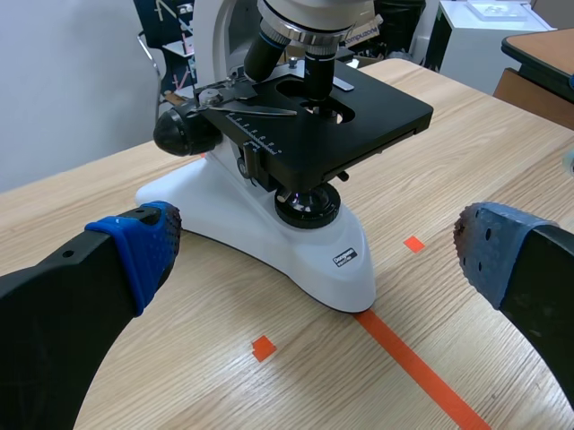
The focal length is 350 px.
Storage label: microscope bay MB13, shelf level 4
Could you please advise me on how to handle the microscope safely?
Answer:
Hold it by its sturdy arm and support its base, taking care not to knock the lenses or the stage.
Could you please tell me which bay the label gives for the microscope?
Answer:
Bay MB13
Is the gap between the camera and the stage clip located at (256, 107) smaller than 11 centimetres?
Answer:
no
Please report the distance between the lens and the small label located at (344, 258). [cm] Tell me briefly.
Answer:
Roughly 32.4 centimetres from the viewpoint.
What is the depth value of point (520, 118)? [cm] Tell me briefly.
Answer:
Somewhere near 62.4 centimetres.
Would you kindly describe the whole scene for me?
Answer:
A white microscope with a black stage stands on a light wood-grain tabletop marked with pieces of orange-red tape. Two dark gripper fingers with blue and greyish-blue tips reach in from the left and right edges. Behind the table there is a pale wall, along with some dark and white furnishings.
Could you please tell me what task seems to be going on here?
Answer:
A gripper appears to be positioned in front of a microscope, perhaps to handle it or something on its stage.
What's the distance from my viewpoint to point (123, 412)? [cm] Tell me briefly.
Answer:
Roughly 28.1 centimetres from the viewpoint.
